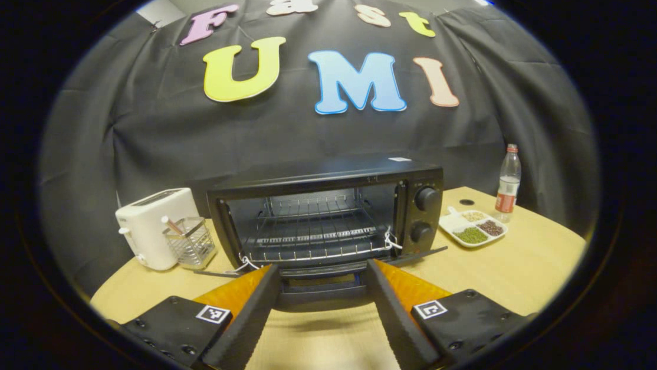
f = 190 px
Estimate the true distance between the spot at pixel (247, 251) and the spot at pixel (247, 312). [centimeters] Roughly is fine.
27 centimeters

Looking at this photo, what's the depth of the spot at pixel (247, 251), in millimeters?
311 millimeters

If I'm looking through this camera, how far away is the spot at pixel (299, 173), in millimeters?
283 millimeters

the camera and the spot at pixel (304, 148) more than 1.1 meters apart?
No

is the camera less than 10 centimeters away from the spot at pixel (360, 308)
No

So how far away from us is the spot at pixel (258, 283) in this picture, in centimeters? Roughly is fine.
11 centimeters

